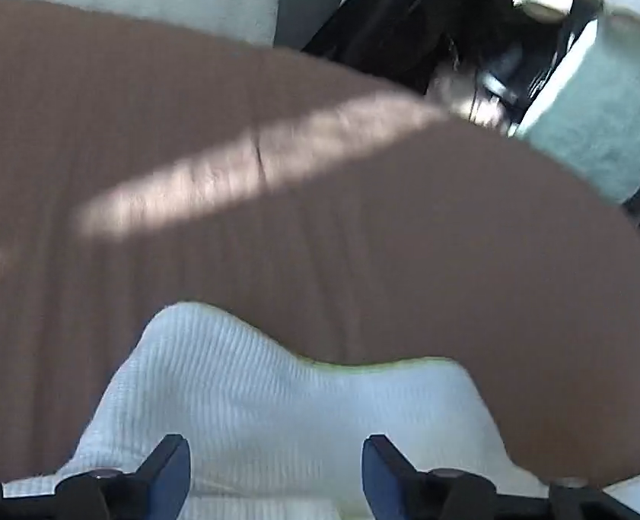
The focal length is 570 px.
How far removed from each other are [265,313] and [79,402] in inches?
3.97

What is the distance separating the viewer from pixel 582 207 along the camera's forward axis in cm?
60.6

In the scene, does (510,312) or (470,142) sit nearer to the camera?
(510,312)

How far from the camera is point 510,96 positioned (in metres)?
0.97

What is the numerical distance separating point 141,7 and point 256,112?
32.3 cm

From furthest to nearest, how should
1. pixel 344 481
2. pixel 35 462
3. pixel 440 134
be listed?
pixel 440 134
pixel 344 481
pixel 35 462

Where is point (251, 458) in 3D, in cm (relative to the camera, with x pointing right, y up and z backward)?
(-2.3, -6.7, -18.4)

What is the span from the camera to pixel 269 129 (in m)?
0.39

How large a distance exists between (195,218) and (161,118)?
0.09m

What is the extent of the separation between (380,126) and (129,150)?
23.7 centimetres

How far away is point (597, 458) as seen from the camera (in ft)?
1.02

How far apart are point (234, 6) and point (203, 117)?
35.4 cm

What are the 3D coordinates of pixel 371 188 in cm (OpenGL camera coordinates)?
(3.6, 5.1, -39.7)

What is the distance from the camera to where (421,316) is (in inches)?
12.62

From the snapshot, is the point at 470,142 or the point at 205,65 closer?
the point at 205,65

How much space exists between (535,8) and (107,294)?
0.75 m

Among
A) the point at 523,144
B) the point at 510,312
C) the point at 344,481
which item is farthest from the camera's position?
the point at 523,144

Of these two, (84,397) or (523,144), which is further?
(523,144)

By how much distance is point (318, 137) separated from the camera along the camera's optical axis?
0.41 m

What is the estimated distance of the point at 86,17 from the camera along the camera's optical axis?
40.4cm

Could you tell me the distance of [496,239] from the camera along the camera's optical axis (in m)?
0.43

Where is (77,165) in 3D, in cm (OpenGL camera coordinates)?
(-12.6, 5.2, -27.9)

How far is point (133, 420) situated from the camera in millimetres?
166
